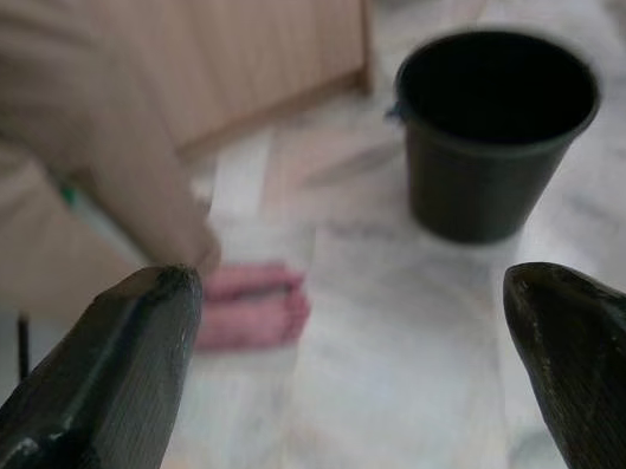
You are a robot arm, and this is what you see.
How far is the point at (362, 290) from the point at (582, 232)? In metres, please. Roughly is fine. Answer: about 0.41 meters
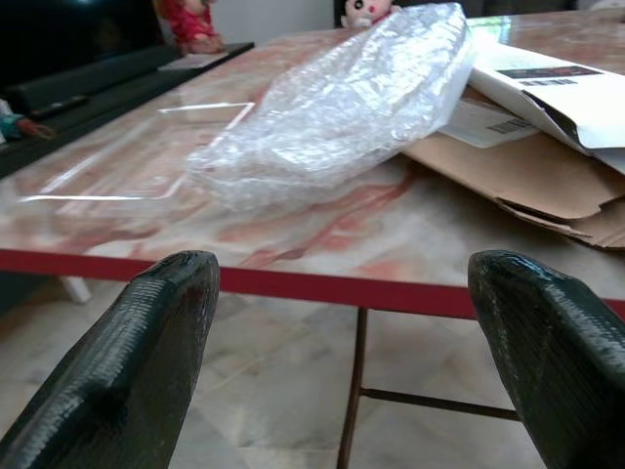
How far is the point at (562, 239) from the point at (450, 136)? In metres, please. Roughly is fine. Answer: about 0.09 meters
